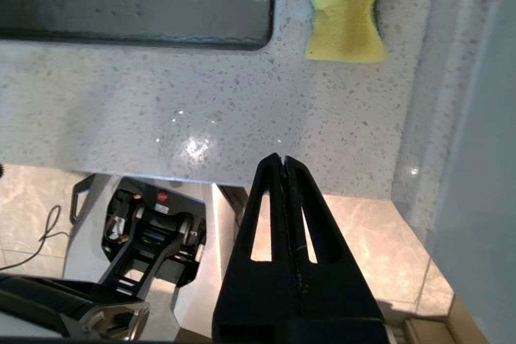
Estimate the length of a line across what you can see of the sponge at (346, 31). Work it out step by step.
Real size ≈ 4.2 cm
Edges: (311, 31), (378, 31)
Apparent size = 378 - 311 = 67 px
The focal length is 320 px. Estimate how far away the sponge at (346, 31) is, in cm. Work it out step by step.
Distance = focal length * real size / apparent size = 320 * 4.2 / 67 = 20.1 cm
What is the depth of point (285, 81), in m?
0.231
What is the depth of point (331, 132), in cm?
23.6
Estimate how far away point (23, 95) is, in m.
0.257
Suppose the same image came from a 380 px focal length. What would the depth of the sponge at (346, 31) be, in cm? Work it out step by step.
Distance = focal length * real size / apparent size = 380 * 4.2 / 67 = 23.8 cm
